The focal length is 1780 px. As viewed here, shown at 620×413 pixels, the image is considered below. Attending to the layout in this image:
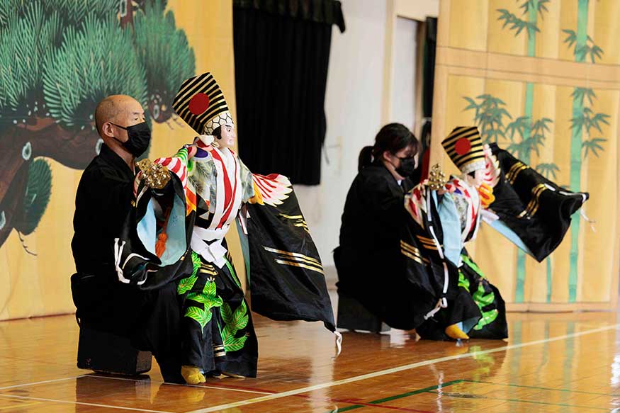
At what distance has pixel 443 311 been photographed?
9.48 meters

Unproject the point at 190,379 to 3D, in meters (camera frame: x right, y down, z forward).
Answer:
(-0.44, 0.64, 6.53)

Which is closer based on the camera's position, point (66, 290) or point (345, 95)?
point (66, 290)

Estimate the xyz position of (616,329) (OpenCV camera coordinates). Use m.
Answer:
(1.95, 0.78, 11.31)

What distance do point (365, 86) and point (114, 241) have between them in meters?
12.0

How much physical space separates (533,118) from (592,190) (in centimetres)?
78

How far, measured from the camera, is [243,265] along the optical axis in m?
12.8

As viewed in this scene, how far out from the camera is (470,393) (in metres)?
6.65

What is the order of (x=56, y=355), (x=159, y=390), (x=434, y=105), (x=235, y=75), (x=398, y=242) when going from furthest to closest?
(x=235, y=75)
(x=434, y=105)
(x=398, y=242)
(x=56, y=355)
(x=159, y=390)

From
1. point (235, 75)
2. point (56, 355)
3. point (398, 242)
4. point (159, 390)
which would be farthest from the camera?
point (235, 75)

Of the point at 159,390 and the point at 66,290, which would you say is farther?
the point at 66,290

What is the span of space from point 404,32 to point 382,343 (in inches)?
375

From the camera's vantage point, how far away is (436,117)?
12564 mm

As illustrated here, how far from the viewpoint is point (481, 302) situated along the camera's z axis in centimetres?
973

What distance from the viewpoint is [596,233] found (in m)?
13.4

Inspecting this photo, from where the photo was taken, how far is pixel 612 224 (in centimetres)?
1348

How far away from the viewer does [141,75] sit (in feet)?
38.1

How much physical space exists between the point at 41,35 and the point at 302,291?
4017mm

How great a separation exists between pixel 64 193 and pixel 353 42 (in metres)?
7.27

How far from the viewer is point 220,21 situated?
487 inches

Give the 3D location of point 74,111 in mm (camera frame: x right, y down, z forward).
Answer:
(-1448, -583, 10899)

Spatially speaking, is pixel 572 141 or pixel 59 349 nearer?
pixel 59 349

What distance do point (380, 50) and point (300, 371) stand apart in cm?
1087
